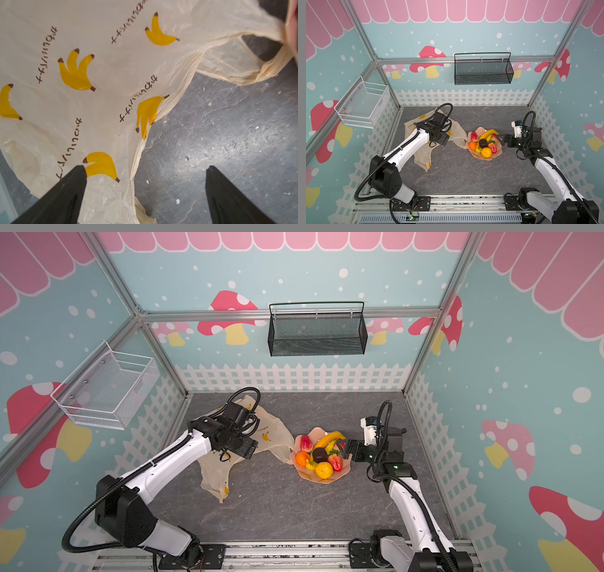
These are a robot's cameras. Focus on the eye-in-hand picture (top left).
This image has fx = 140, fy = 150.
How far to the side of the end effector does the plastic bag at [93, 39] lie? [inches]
It's 2.8 in to the left.
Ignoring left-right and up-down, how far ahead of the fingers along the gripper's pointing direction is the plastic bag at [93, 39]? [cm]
Around 15.3 cm to go.
